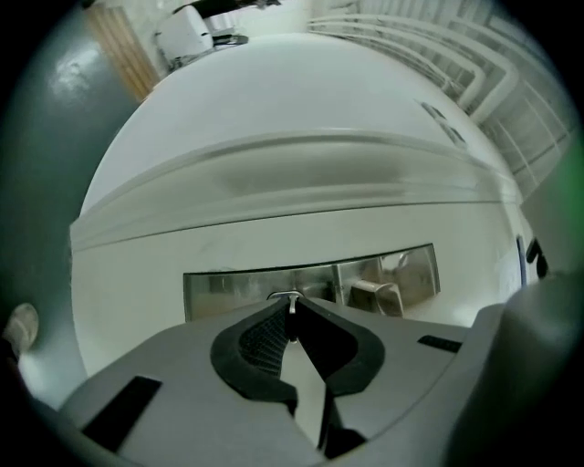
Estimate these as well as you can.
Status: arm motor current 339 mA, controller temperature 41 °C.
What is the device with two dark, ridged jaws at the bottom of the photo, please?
A gripper
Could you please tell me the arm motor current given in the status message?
The arm motor current is 339 mA.
Where along the depth axis is the steel lock plate near (228, 293), counting from the camera? (Unit: centimeters)
It's 13.1 centimetres away.
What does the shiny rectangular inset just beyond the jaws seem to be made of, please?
It seems to be made of metal.
In this image, is pixel (409, 316) over 8 centimetres away from the camera? Return a boolean.
True
I want to know how far pixel (297, 281) is from the camera. (Unit: centimeters)
It's roughly 13.2 centimetres from the lens.
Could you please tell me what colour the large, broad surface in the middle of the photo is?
The large surface is white.
Work out how far pixel (281, 141) is from the camera's viewpoint. (Unit: centimeters)
15.8 centimetres.
